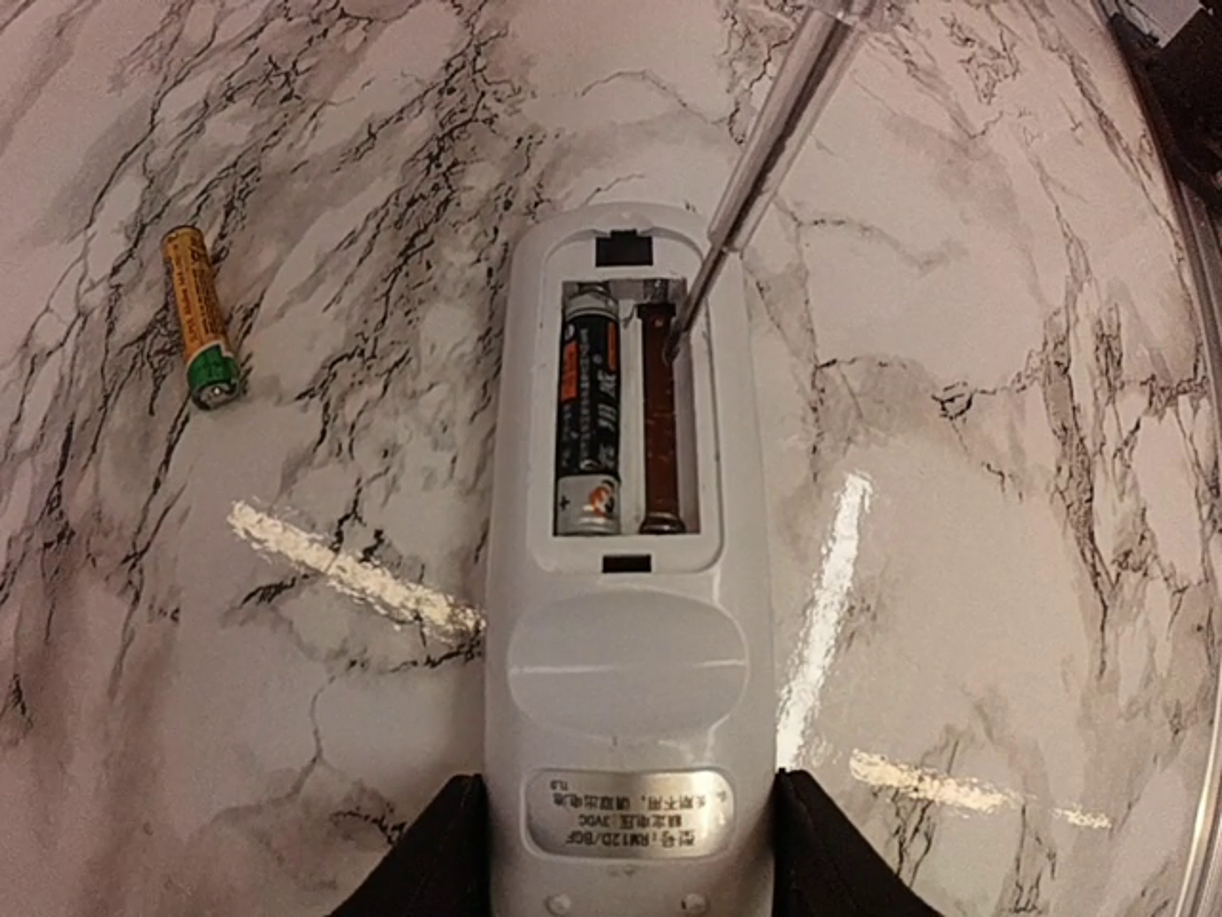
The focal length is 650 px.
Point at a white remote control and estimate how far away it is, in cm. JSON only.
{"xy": [621, 688], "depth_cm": 8.3}
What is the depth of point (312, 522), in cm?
10.7
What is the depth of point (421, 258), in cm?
12.7
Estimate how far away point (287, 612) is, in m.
0.101
